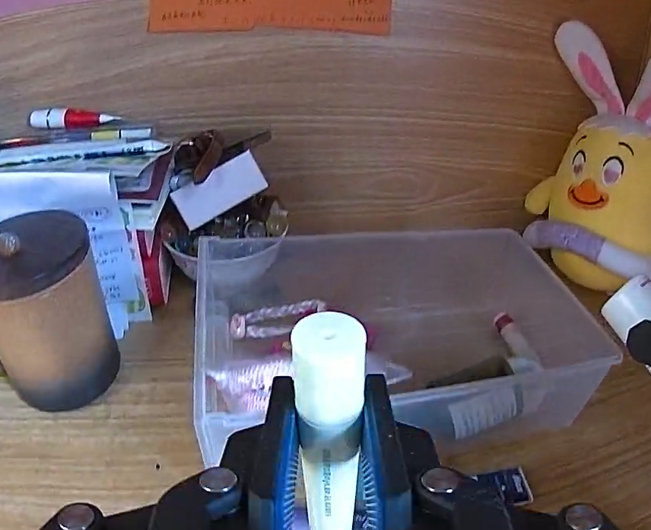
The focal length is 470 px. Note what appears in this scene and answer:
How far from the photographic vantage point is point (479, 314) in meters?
0.39

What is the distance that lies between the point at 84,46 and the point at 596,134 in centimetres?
47.5

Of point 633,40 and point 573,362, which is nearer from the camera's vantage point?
point 573,362

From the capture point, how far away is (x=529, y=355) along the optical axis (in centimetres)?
33.4

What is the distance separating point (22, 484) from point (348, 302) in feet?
0.93

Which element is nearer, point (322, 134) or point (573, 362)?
point (573, 362)

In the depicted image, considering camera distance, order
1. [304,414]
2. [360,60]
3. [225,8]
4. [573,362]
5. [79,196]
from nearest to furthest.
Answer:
[304,414], [79,196], [573,362], [225,8], [360,60]

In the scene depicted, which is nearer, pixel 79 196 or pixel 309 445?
pixel 309 445

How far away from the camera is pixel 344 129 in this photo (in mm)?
423

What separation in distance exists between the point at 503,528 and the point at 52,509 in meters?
0.27

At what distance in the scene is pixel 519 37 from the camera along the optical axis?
1.300 ft

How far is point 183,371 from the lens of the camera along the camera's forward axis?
322mm

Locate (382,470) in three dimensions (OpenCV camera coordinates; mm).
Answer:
(10, 37, 78)

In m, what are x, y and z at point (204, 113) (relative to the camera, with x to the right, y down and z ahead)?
(-0.107, -0.134, 0.390)

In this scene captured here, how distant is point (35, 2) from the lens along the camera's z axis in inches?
11.54

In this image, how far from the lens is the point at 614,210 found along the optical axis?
0.37 meters

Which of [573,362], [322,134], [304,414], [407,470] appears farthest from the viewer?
[322,134]

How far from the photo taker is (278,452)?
8.5 centimetres

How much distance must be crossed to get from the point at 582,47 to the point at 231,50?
13.37 inches

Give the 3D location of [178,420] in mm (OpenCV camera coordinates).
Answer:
(-97, 102, 285)

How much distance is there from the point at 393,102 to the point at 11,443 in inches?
16.63

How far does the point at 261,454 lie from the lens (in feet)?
0.28

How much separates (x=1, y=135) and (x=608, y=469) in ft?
1.87
